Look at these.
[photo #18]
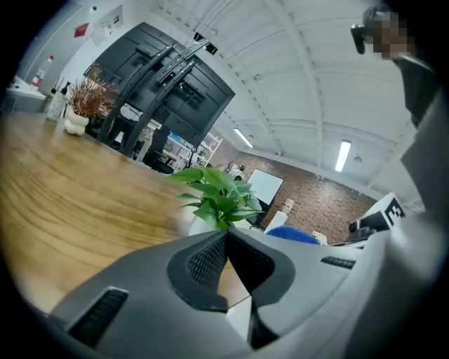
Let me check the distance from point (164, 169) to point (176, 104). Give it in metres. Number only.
1.38
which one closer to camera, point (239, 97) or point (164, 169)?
point (164, 169)
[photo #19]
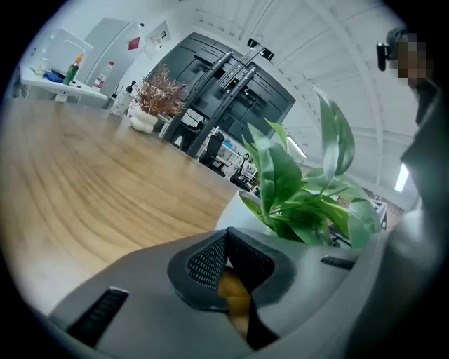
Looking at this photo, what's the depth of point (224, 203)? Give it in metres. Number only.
0.30
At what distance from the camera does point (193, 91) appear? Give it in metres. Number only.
0.54
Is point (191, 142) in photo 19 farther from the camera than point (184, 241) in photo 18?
yes
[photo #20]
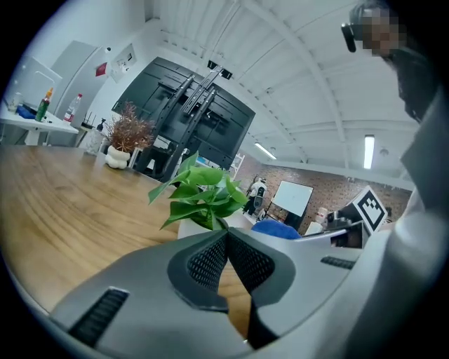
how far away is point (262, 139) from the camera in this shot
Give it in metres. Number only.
3.79
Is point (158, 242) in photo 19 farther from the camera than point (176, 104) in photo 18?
no
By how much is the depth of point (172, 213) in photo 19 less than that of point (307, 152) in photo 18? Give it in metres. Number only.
2.80
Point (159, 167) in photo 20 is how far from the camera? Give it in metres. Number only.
1.56
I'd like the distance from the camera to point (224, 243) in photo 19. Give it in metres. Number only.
0.10
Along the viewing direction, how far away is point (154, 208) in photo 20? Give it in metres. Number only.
0.28
